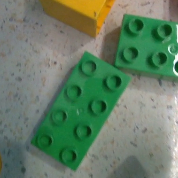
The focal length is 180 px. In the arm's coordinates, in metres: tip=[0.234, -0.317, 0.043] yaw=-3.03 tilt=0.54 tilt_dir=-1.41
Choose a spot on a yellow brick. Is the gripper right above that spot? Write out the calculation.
Yellow brick: pixel (73, 0)
Going straight down, the gripper lands at: (90, 152)
Error right in the image ≈ -0.008 m
Error up in the image ≈ 0.081 m
Image right, in the arm's axes = (cos(yaw), sin(yaw)) = (cos(-3.03), sin(-3.03)) = (-0.994, -0.111)
Image up, in the arm's axes = (-sin(yaw), cos(yaw)) = (0.111, -0.994)
Move = error right × image right + error up × image up = -0.008 × (-0.994, -0.111) + 0.081 × (0.111, -0.994) = (0.017, -0.080) m
New position = tip + move = (0.234, -0.317) + (0.017, -0.080) = (0.251, -0.397) m
Distance to move = √(0.017² + (-0.080)²) = 0.082 m
Lined up (within 0.02 m)? 0.082 ≥ 0.02, so no
